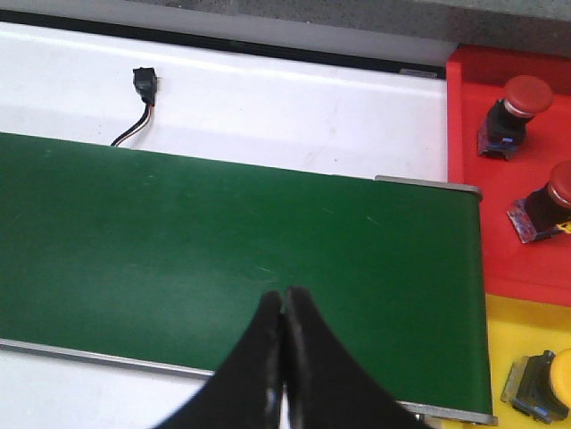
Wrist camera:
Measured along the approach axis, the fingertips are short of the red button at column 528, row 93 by 26.9 centimetres.
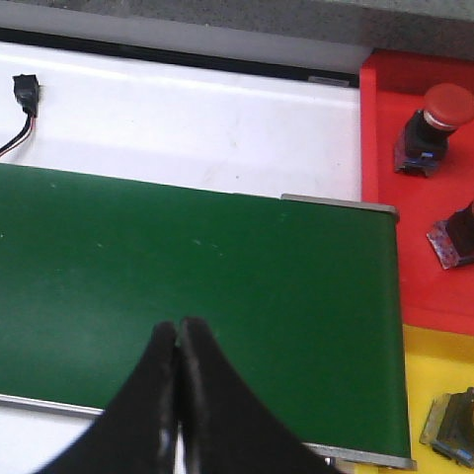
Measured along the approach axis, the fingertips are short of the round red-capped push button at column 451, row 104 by 26.6 centimetres.
